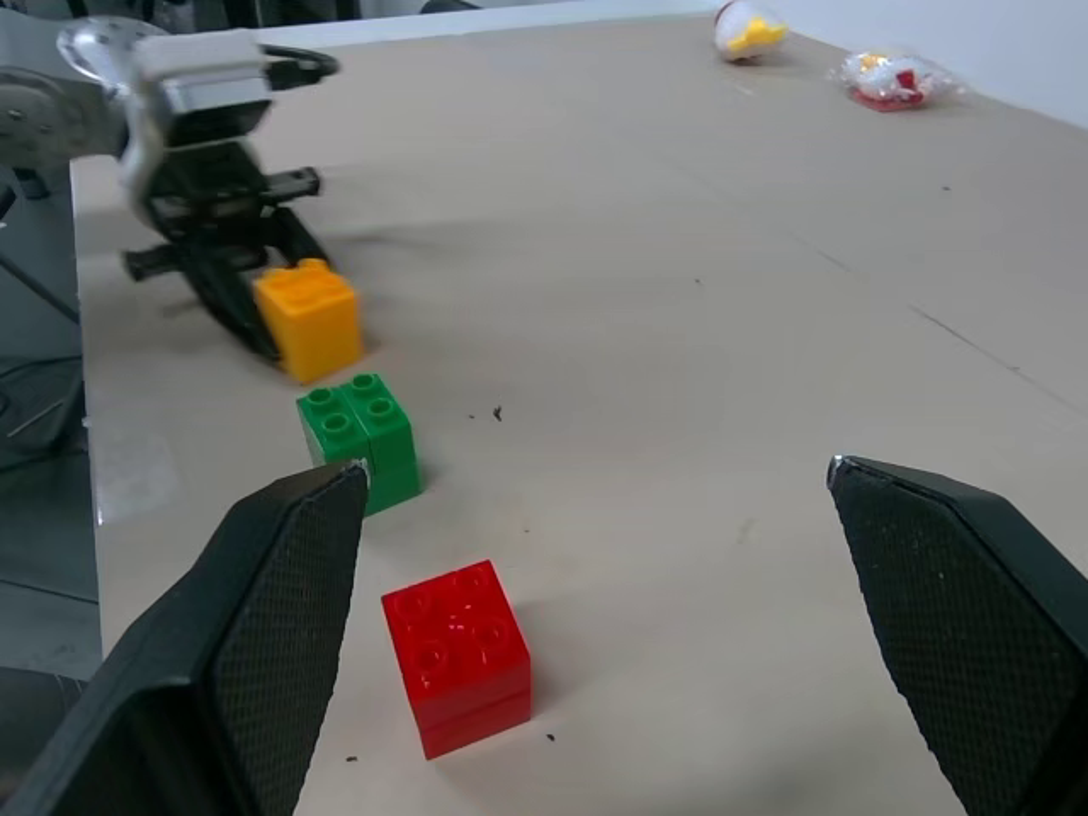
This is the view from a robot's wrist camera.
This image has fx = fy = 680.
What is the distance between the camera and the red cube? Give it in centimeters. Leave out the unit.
16.1
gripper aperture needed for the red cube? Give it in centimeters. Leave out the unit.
2.9
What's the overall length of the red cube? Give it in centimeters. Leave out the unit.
4.4
